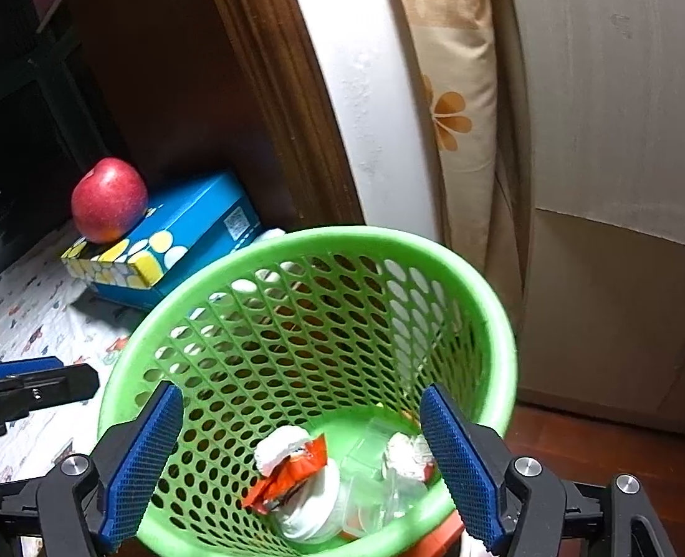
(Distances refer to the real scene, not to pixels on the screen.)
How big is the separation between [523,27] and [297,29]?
0.819 feet

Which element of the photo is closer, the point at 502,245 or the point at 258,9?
the point at 258,9

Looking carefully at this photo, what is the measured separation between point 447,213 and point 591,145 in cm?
37.2

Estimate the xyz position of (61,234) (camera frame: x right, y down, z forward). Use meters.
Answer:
(-0.660, -0.109, 0.729)

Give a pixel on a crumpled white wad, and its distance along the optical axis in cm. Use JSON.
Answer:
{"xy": [407, 449], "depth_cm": 34.2}

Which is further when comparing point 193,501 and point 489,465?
point 193,501

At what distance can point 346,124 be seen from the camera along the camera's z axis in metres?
0.45

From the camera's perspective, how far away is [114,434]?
79 mm

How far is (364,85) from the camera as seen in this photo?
46.9 centimetres

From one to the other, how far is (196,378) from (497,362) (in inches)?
9.95

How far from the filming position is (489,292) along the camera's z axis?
221mm

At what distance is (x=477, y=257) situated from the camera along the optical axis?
0.72 meters

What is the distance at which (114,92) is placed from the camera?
1.361ft

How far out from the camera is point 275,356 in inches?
14.76

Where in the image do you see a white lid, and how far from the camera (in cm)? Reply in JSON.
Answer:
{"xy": [308, 508], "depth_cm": 30.4}

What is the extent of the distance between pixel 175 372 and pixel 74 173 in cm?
81.3

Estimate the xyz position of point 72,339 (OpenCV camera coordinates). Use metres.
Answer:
(-0.345, 0.077, 0.402)

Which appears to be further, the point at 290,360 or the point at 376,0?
the point at 376,0

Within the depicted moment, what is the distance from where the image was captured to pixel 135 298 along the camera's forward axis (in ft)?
1.21
